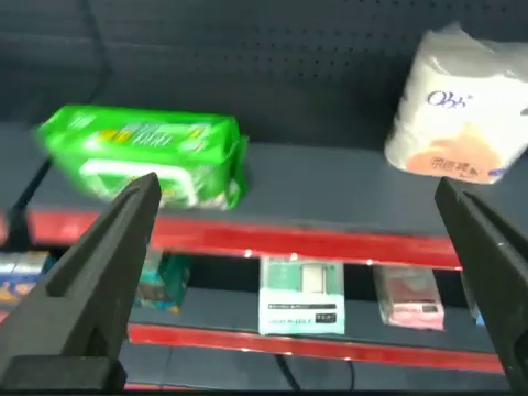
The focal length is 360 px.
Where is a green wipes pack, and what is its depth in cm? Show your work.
Pixel: (142, 154)
Edges: (45, 150), (242, 163)
Size in the image = √((242 - 45)² + (163 - 150)²) = 197 px
Real size ≈ 21.7 cm
Distance from the camera = focal length · real size / size in the image = 360 · 21.7 / 197 = 39.7 cm
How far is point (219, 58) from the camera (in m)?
0.61
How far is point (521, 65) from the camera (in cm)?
34.6
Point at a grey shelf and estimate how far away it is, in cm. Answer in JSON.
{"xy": [339, 177], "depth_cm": 47.2}
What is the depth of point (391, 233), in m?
0.42
